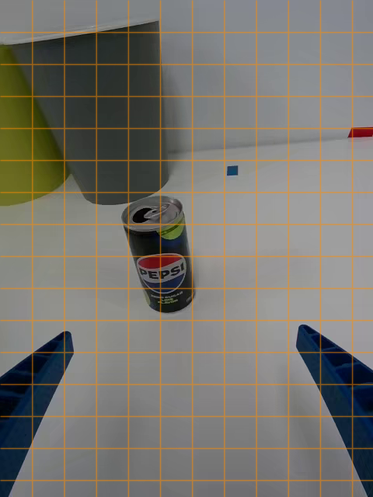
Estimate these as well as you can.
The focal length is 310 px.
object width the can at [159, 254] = 1.9 in
